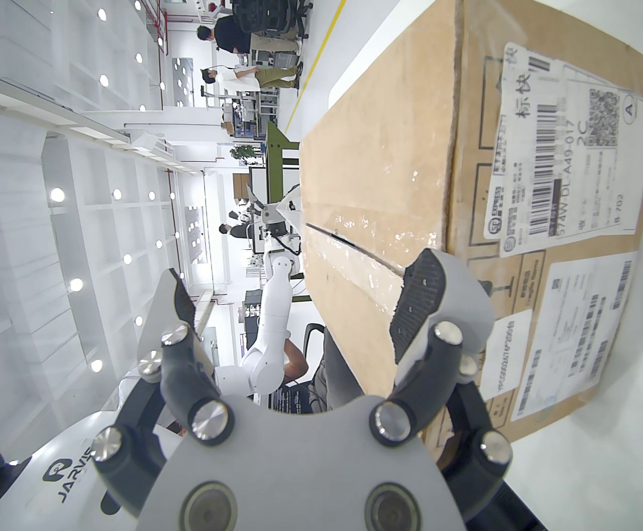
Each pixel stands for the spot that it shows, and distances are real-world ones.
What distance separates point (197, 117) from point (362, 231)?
21.174 feet

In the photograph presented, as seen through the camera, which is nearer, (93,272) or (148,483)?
(148,483)

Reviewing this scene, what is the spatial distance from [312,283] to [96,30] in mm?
6680

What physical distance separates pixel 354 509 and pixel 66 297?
599.3 centimetres

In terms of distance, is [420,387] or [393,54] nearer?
[420,387]

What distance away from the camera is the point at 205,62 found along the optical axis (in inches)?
223.64

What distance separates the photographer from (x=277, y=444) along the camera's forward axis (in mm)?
53

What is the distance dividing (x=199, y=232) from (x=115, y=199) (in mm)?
2117

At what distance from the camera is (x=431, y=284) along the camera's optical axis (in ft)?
0.286

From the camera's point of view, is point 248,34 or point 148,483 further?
point 248,34

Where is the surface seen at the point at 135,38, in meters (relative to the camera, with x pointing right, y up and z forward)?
(-3.998, 4.933, 4.927)

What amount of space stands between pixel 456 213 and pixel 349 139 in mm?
111

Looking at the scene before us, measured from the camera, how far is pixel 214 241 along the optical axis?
6.634m

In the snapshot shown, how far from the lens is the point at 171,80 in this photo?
5.836 metres

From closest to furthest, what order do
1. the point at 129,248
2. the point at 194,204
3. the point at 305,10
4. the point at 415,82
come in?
the point at 415,82, the point at 305,10, the point at 129,248, the point at 194,204

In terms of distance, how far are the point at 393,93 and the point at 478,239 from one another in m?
0.082

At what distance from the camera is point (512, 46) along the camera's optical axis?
0.254 feet

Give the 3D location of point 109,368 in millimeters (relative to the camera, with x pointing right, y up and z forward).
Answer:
(-4021, -2254, 4505)

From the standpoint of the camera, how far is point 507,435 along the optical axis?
0.133 metres

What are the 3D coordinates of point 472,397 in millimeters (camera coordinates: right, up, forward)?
(52, -46, 72)

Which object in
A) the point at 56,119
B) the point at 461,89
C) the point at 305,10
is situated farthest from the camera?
the point at 56,119

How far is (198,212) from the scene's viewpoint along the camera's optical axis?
6740 millimetres

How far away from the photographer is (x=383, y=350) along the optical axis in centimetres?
15.6
